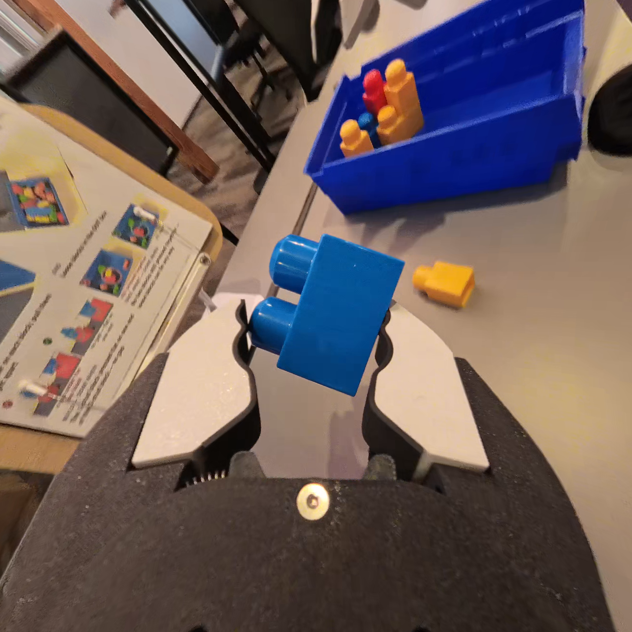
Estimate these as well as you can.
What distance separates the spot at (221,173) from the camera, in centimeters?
274.7 centimeters
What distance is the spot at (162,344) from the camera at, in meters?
0.309 meters
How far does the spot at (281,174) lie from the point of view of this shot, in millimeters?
616 millimeters
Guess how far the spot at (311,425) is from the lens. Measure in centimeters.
32.3 centimeters
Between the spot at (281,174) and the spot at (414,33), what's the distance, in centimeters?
45.3 centimeters
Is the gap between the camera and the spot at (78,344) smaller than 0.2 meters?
nope
